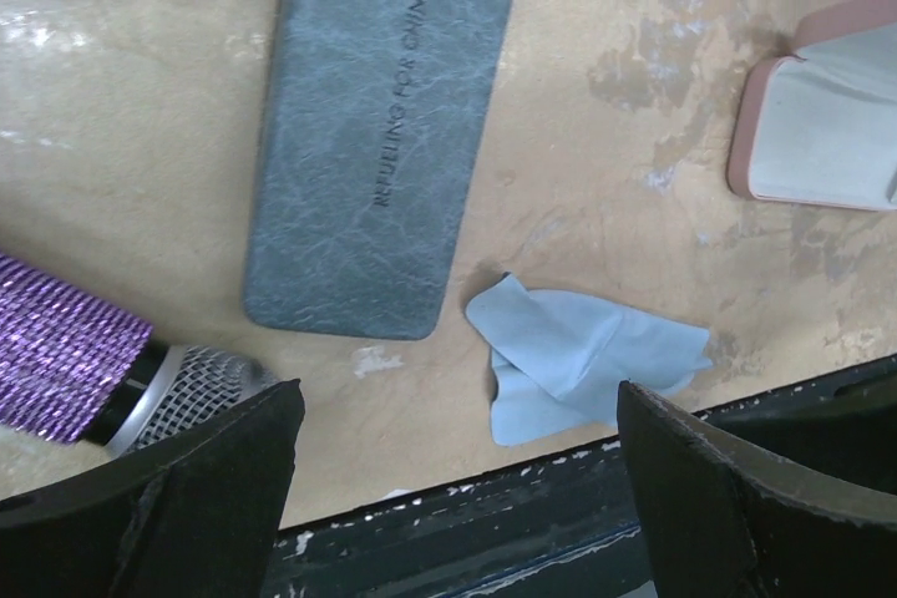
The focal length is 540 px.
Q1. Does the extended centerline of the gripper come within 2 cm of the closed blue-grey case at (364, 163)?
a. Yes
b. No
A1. b

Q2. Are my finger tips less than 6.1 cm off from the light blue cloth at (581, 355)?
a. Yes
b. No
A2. b

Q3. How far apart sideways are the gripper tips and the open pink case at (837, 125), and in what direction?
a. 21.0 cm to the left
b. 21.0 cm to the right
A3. b

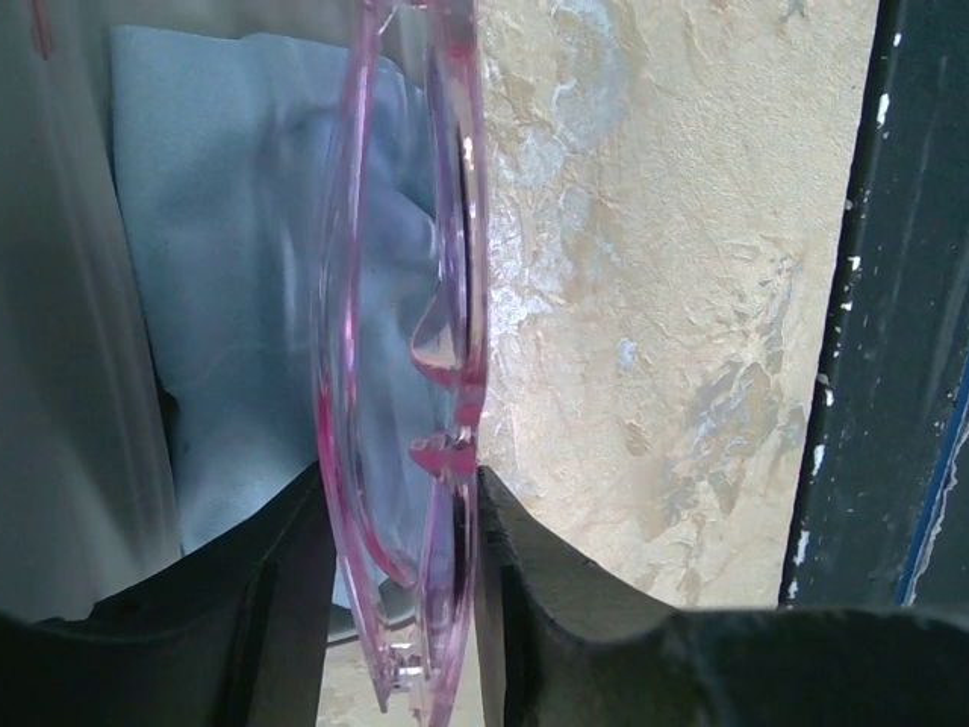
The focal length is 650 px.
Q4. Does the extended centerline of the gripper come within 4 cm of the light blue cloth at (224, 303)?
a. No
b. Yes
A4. a

